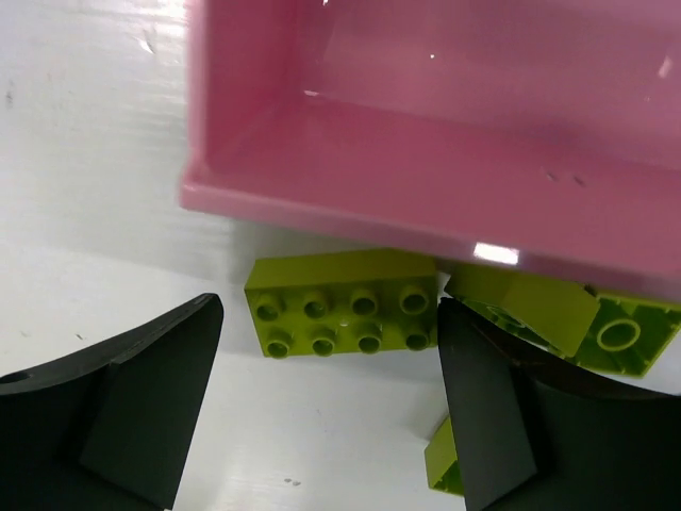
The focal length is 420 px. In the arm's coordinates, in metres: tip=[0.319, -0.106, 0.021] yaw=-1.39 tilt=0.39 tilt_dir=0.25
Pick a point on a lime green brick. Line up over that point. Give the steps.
Lime green brick: pixel (367, 300)
Spot straight below the gripper: (323, 306)
Error right in the image ≈ 0.015 m
Error up in the image ≈ 0.008 m
Image right, in the arm's axes = (cos(yaw), sin(yaw)) = (cos(-1.39), sin(-1.39)) = (0.180, -0.984)
Image up, in the arm's axes = (-sin(yaw), cos(yaw)) = (0.984, 0.180)
Move = error right * image right + error up * image up = 0.015 * (0.180, -0.984) + 0.008 * (0.984, 0.180) = (0.011, -0.013) m
Target = tip + move = (0.319, -0.106) + (0.011, -0.013) = (0.330, -0.119) m
Distance to move = sqrt(0.011^2 + (-0.013)^2) = 0.017 m
Lined up already (within 0.02 m)? 0.017 < 0.02, so yes
